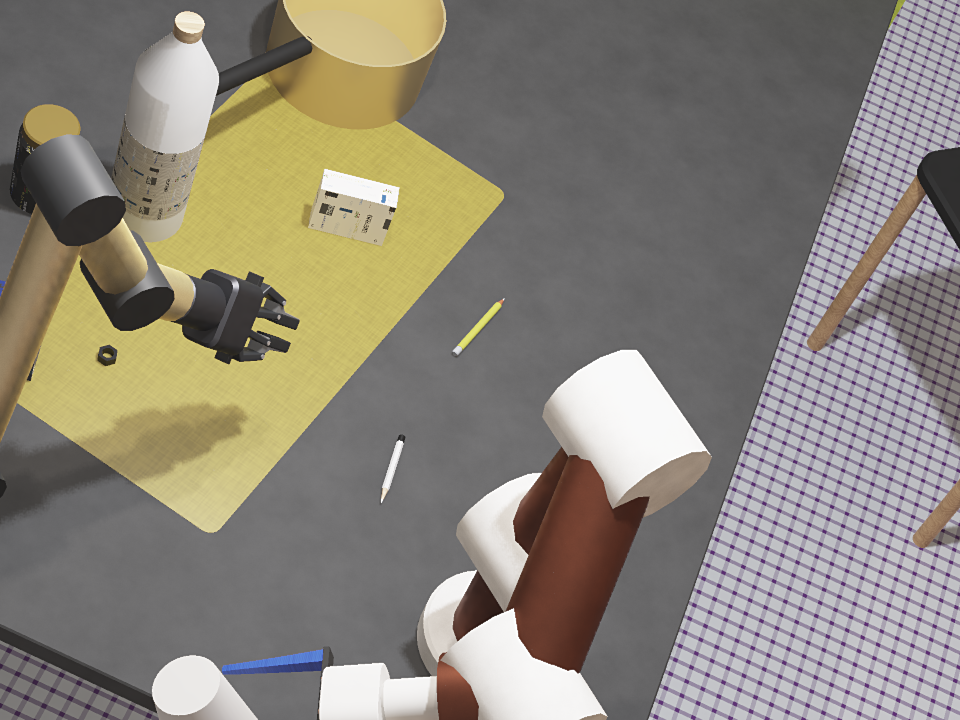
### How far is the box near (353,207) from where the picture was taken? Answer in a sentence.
It's roughly 8.3 feet from the lens.

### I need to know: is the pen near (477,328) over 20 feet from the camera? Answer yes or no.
No.

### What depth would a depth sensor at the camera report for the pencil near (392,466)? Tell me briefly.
About 7.9 feet from the camera.

